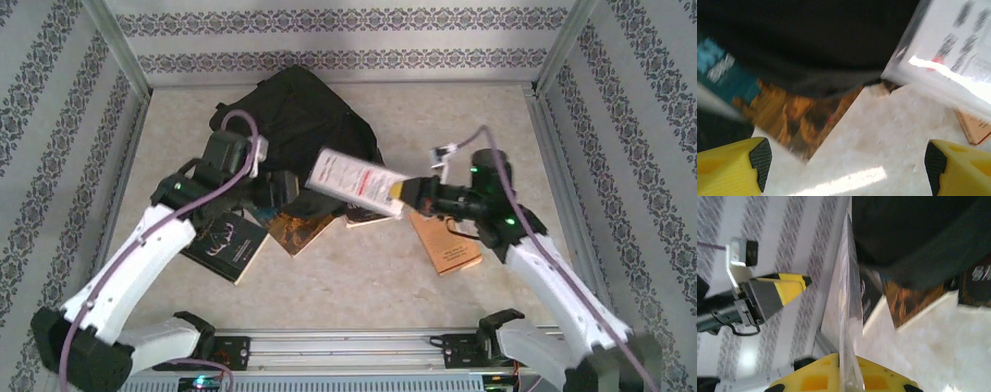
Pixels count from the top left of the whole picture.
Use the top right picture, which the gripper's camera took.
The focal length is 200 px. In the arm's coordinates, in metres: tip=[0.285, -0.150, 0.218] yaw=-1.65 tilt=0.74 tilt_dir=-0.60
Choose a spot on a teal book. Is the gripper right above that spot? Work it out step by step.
Teal book: at (712, 61)
Where the gripper would land: (786, 122)
Error right in the image: about -0.095 m
Error up in the image: about 0.076 m
Image right, in the arm's axes = (cos(yaw), sin(yaw)) = (cos(-1.65), sin(-1.65)) = (-0.079, -0.997)
Image up, in the arm's axes = (-sin(yaw), cos(yaw)) = (0.997, -0.079)
Move = error right * image right + error up * image up = -0.095 * (-0.079, -0.997) + 0.076 * (0.997, -0.079) = (0.083, 0.089) m
Target = tip + move = (0.285, -0.150) + (0.083, 0.089) = (0.368, -0.061) m
Length of the move = sqrt(0.083^2 + 0.089^2) = 0.122 m
Lined up (within 0.02 m)? 0.122 >= 0.02, so no
